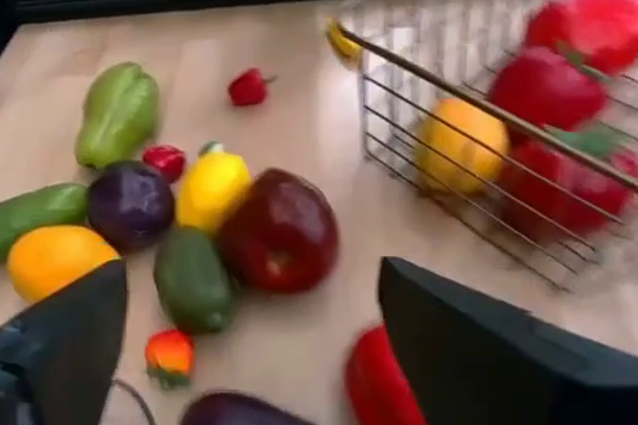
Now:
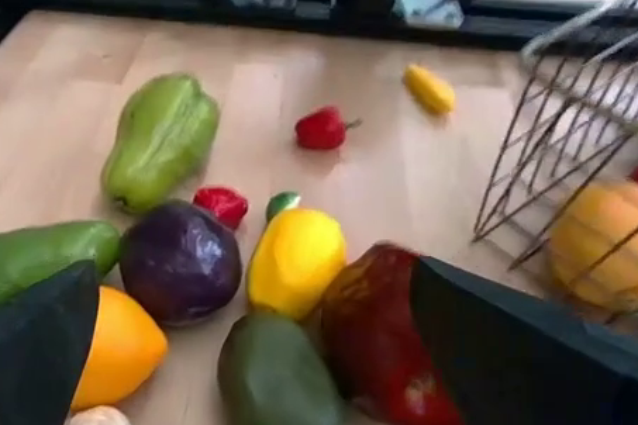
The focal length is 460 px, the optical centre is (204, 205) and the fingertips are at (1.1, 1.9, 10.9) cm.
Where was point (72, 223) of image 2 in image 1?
[53, 186]
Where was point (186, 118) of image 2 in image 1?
[130, 97]
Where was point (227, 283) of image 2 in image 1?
[162, 213]
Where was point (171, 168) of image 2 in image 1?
[123, 137]
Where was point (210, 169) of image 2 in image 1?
[162, 132]
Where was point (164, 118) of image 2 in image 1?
[111, 100]
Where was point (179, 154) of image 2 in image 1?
[127, 125]
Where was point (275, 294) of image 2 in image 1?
[192, 216]
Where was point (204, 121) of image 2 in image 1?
[144, 97]
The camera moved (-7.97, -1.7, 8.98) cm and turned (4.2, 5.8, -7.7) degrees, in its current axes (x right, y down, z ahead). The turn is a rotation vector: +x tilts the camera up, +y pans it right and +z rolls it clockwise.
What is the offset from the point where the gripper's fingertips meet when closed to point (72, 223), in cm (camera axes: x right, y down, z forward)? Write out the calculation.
Same point in image 1: (53, 186)
Lens distortion: small
Without the rotation = (53, 186) rotated by (-4.2, -5.8, 7.7) degrees = (2, 196)
Disparity in x = 2 - 72 = -70 px
Pixels from centre = 2 - 204 = -202 px
Depth = (focal length * move right - pixels from centre * move ahead) / disparity = (460 * (-7.97) - (-202) * 8.98) / (-70) = (-3666.2 - (-1813.96)) / (-70) = -1852.24 / (-70) = 26.5 cm
Right of the camera = (x - centre x) * depth / focal length = (72 - 204) * 26.5 / 460 = -7.6 cm
Down from the camera = (y - centre y) * depth / focal length = (223 - 205) * 26.5 / 460 = 1.0 cm
From the fingertips = (right, down, depth) - fingertips = (-7.6, 1.0, 26.5) - (1.1, 1.9, 10.9) = (-8.7, -0.9, 15.6) cm
Between the fingers? no
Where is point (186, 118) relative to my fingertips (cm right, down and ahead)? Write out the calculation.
Same point in image 1: (130, 97)
Lens distortion: small
Without the rotation = (130, 97) rotated by (-4.2, -5.8, 7.7) degrees = (96, 118)
Disparity in x = 96 - 186 = -90 px
Pixels from centre = 96 - 204 = -108 px
Depth = (focal length * move right - pixels from centre * move ahead) / disparity = (460 * (-7.97) - (-108) * 8.98) / (-90) = (-3666.2 - (-969.84)) / (-90) = -2696.36 / (-90) = 30.0 cm
Right of the camera = (x - centre x) * depth / focal length = (186 - 204) * 30.0 / 460 = -1.2 cm
Down from the camera = (y - centre y) * depth / focal length = (118 - 205) * 30.0 / 460 = -5.7 cm
From the fingertips = (right, down, depth) - fingertips = (-1.2, -5.7, 30.0) - (1.1, 1.9, 10.9) = (-2.3, -7.6, 19.1) cm
Between the fingers? no
